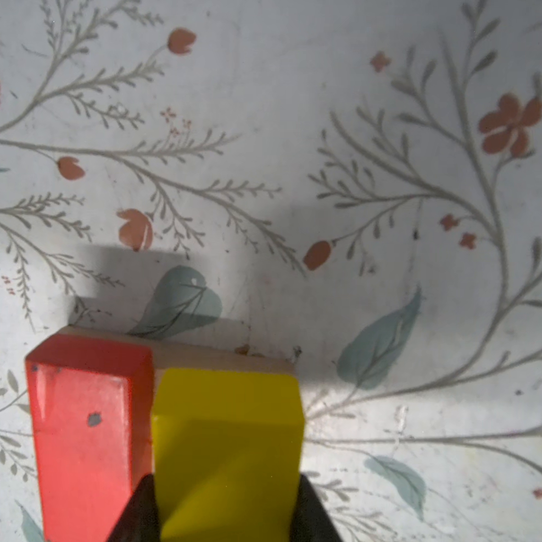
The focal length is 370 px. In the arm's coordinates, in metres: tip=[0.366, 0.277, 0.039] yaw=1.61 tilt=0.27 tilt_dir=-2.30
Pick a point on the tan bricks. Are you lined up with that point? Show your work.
Tan bricks: pixel (219, 357)
Spot straight below the gripper: (222, 495)
Error right in the picture ≈ -0.005 m
Error up in the picture ≈ 0.024 m
Picture right, in the arm's axes = (cos(yaw), sin(yaw)) = (cos(1.61), sin(1.61)) = (-0.039, 0.999)
Picture up, in the arm's axes = (-sin(yaw), cos(yaw)) = (-0.999, -0.039)
Move = error right · picture right + error up · picture up = -0.005 · (-0.039, 0.999) + 0.024 · (-0.999, -0.039) = (-0.024, -0.006) m
New position = tip + move = (0.366, 0.277) + (-0.024, -0.006) = (0.342, 0.271) m
Distance to move = √((-0.024)² + (-0.006)²) = 0.025 m
Lined up (within 0.02 m)? 0.025 ≥ 0.02, so no
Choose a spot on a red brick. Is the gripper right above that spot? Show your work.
Red brick: pixel (86, 437)
Spot straight below the gripper: (222, 495)
Error right in the picture ≈ -0.036 m
Error up in the picture ≈ 0.012 m
Picture right, in the arm's axes = (cos(yaw), sin(yaw)) = (cos(1.61), sin(1.61)) = (-0.039, 0.999)
Picture up, in the arm's axes = (-sin(yaw), cos(yaw)) = (-0.999, -0.039)
Move = error right · picture right + error up · picture up = -0.036 · (-0.039, 0.999) + 0.012 · (-0.999, -0.039) = (-0.011, -0.036) m
New position = tip + move = (0.366, 0.277) + (-0.011, -0.036) = (0.355, 0.241) m
Distance to move = √((-0.011)² + (-0.036)²) = 0.038 m
Lined up (within 0.02 m)? 0.038 ≥ 0.02, so no
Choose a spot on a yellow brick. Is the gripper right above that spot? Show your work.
Yellow brick: pixel (226, 419)
Spot straight below the gripper: (222, 495)
Error right in the picture ≈ 0.004 m
Error up in the picture ≈ 0.032 m
Picture right, in the arm's axes = (cos(yaw), sin(yaw)) = (cos(1.61), sin(1.61)) = (-0.039, 0.999)
Picture up, in the arm's axes = (-sin(yaw), cos(yaw)) = (-0.999, -0.039)
Move = error right · picture right + error up · picture up = 0.004 · (-0.039, 0.999) + 0.032 · (-0.999, -0.039) = (-0.032, 0.003) m
New position = tip + move = (0.366, 0.277) + (-0.032, 0.003) = (0.334, 0.280) m
Distance to move = √((-0.032)² + 0.003²) = 0.032 m
Lined up (within 0.02 m)? 0.032 ≥ 0.02, so no
